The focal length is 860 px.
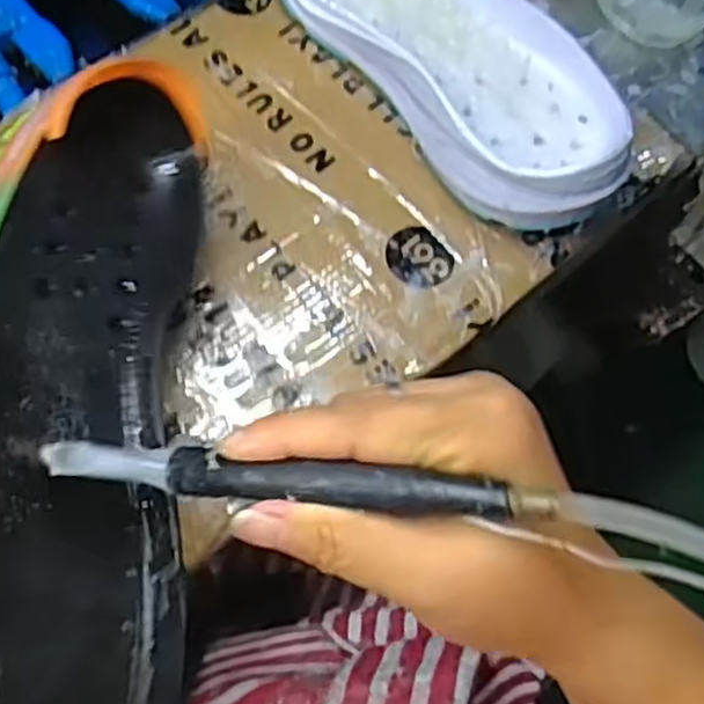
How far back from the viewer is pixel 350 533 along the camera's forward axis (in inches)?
9.29

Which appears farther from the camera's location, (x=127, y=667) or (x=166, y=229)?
(x=166, y=229)

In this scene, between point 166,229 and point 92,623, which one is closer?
point 92,623

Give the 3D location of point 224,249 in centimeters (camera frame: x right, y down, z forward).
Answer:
(-6.2, -5.0, 41.2)

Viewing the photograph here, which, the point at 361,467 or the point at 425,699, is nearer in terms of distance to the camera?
the point at 361,467

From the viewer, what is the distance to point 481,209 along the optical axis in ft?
1.373

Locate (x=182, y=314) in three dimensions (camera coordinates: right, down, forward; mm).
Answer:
(-81, -18, 402)

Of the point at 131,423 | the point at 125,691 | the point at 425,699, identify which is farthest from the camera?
the point at 425,699

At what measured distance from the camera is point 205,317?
1.315 ft

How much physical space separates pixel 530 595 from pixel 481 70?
11.47 inches

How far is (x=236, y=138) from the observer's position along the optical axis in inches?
17.12

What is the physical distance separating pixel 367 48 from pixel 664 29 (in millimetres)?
172

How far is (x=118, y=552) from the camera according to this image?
11.49 inches

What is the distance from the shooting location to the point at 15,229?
0.307m

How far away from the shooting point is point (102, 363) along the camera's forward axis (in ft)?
1.042

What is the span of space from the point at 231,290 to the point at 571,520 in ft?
0.748

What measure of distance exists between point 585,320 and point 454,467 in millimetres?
1130

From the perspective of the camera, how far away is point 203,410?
0.384 meters

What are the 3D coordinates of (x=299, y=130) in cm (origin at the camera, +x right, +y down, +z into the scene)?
(-2.8, -11.6, 44.1)

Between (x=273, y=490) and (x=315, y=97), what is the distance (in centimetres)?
27.1

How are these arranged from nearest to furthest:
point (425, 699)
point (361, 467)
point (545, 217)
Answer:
point (361, 467), point (425, 699), point (545, 217)

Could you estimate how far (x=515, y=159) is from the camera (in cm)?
41.8
